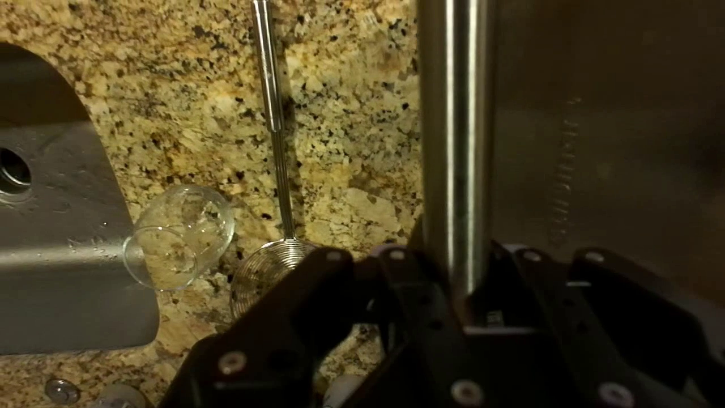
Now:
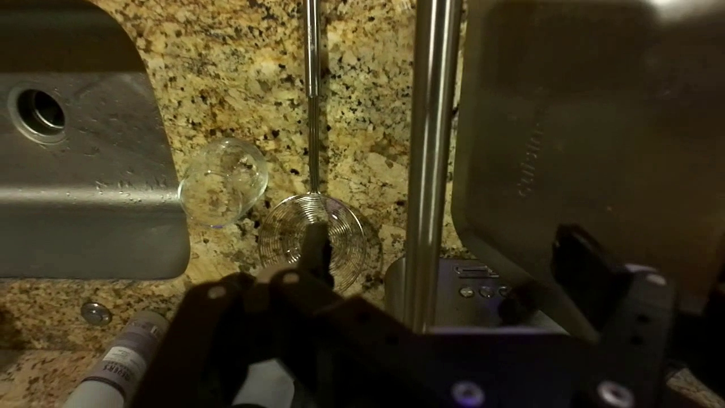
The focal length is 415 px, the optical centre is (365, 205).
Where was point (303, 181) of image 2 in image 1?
[277, 226]
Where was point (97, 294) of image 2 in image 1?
[61, 370]
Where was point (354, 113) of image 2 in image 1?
[326, 145]
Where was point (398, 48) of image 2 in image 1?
[367, 68]
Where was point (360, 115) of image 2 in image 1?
[333, 147]
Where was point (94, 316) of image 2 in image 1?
[60, 394]
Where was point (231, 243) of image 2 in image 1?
[204, 302]
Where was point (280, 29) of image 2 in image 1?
[232, 59]
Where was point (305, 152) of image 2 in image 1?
[275, 193]
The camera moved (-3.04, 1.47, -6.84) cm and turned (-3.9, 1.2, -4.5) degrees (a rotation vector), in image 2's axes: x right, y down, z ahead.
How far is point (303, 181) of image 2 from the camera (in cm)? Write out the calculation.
In image 1: (277, 226)
Lens distortion: small
With the camera's turn undone = (277, 226) rotated by (3.9, -1.2, 4.5) degrees = (268, 190)
Disparity in x = 268 − 303 = -35 px
Pixels from centre = 268 − 365 = -97 px
Depth = (focal length × move right − pixels from centre × move ahead) / disparity = (415 × (-3.04) − (-97) × (-6.84)) / (-35) = (-1261.6 − 663.48) / (-35) = -1925.08 / (-35) = 55.0 cm
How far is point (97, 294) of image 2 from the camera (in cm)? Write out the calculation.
In image 1: (61, 370)
Lens distortion: small
With the camera's turn undone = (61, 370) rotated by (3.9, -1.2, 4.5) degrees = (44, 316)
Disparity in x = 44 − 97 = -53 px
Pixels from centre = 44 − 365 = -321 px
Depth = (focal length × move right − pixels from centre × move ahead) / disparity = (415 × (-3.04) − (-321) × (-6.84)) / (-53) = (-1261.6 − 2195.64) / (-53) = -3457.24 / (-53) = 65.2 cm
